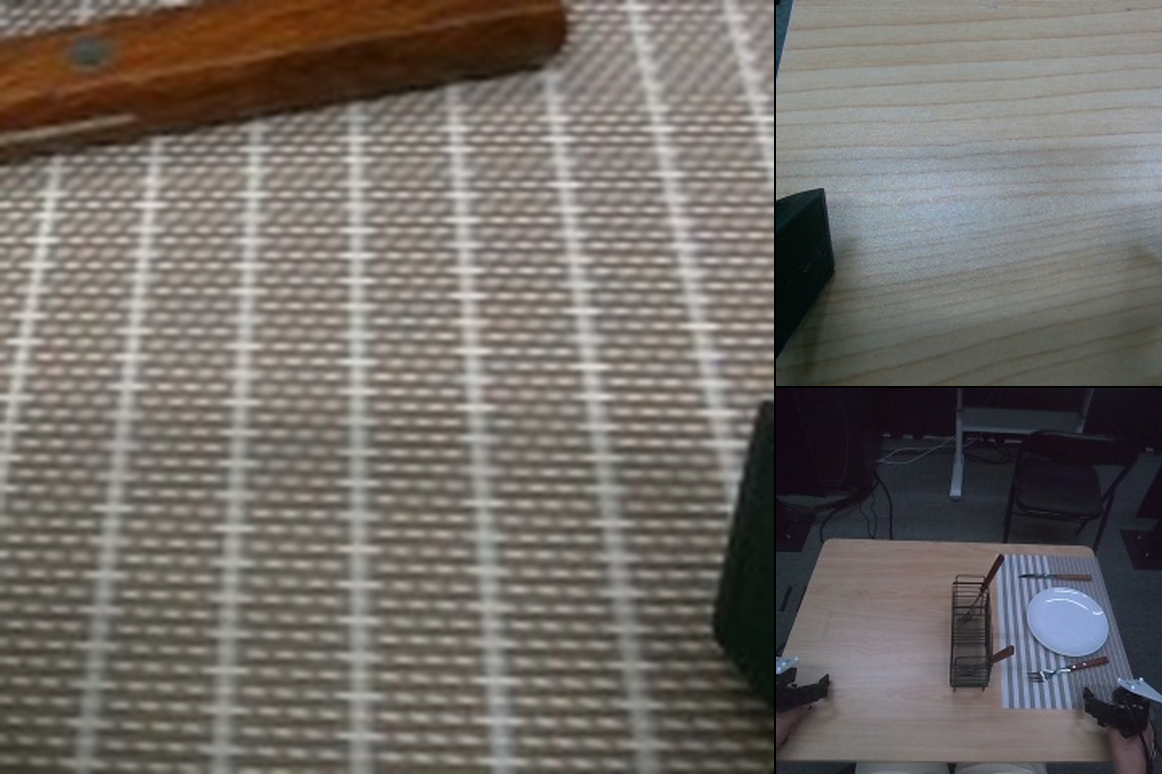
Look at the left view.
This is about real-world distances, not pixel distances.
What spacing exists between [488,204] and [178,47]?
4.3cm

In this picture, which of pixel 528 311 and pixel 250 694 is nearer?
pixel 250 694

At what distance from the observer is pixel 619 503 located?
0.393 ft

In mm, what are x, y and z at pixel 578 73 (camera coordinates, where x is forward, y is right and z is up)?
(153, 24, 41)

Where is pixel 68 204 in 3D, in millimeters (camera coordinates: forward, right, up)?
(134, -40, 23)

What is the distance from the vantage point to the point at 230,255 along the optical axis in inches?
5.20

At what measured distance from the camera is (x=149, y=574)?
0.11 meters

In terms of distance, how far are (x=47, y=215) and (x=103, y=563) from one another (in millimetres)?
48

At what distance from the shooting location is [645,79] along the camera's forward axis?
0.504ft

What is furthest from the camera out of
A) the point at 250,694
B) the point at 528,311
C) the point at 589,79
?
the point at 589,79

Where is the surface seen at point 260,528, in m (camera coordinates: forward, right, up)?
(0.114, -0.013, -0.015)

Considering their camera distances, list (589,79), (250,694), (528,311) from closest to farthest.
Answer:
(250,694), (528,311), (589,79)

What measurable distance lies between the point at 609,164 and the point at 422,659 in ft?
0.23

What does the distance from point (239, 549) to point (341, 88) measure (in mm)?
64

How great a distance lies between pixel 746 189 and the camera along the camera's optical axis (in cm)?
14.4

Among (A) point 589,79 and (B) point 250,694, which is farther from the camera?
(A) point 589,79

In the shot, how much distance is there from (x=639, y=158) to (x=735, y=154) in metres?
0.01

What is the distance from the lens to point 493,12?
14.5 centimetres

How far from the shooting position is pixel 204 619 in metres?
0.11

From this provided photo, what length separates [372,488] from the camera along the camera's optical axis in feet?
0.39

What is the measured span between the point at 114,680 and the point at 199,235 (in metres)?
0.06

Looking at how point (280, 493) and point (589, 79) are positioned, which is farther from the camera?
point (589, 79)

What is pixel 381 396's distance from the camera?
0.12 meters
